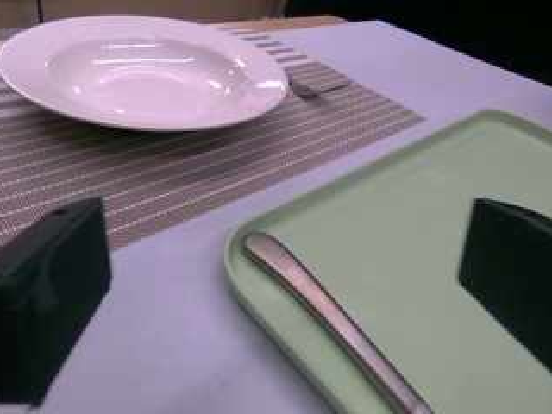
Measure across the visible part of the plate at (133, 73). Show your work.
True span ≈ 20.5 cm
Opposite edges: (0, 73), (283, 73)
Apparent span = 283 - 0 = 283 px
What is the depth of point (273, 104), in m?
0.267
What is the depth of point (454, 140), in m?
0.341
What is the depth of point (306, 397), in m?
0.150
